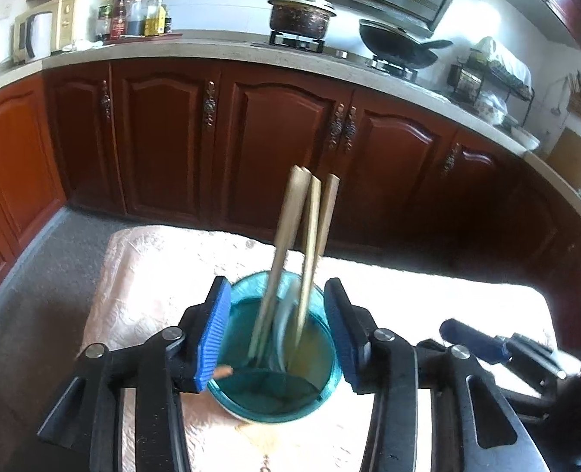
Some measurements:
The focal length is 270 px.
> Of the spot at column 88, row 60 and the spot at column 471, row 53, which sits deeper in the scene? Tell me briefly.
The spot at column 471, row 53 sits farther back.
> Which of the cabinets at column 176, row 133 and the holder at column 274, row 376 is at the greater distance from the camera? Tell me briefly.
The cabinets is farther.
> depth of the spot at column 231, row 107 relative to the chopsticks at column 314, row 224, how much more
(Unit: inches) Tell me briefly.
The spot at column 231, row 107 sits 20.8 inches further back.
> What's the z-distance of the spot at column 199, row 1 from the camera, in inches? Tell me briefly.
Looks like 32.9 inches.
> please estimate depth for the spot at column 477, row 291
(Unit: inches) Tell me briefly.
It's about 15.0 inches away.
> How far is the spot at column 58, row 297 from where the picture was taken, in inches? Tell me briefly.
About 28.1 inches from the camera.
